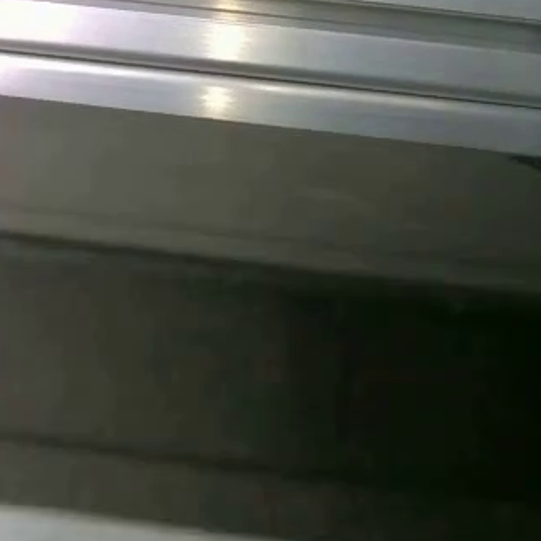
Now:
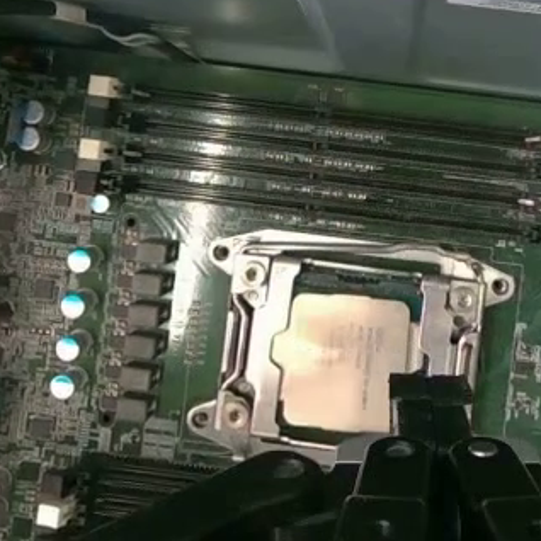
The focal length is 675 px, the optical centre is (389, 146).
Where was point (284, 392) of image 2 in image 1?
out of view
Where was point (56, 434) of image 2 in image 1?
out of view
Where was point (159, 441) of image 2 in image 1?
out of view
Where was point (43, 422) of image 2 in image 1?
out of view
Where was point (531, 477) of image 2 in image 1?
on the gripper
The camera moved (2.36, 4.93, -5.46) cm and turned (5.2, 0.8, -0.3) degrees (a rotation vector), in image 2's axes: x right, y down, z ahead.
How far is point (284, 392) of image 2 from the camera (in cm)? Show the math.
In image 1: out of view, so can't triangulate
Depth ≈ 22.1 cm
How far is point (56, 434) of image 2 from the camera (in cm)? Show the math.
In image 1: out of view, so can't triangulate
Depth ≈ 22.9 cm
